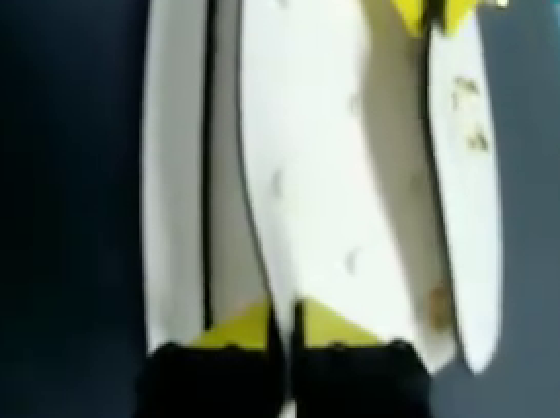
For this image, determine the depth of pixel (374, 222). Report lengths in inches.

5.4 in

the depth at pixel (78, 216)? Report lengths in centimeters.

12.6 cm

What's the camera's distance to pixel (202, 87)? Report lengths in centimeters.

13.5 cm

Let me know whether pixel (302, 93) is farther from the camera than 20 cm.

no

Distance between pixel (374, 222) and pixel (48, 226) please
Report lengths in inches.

4.0 in

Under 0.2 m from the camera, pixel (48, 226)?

yes

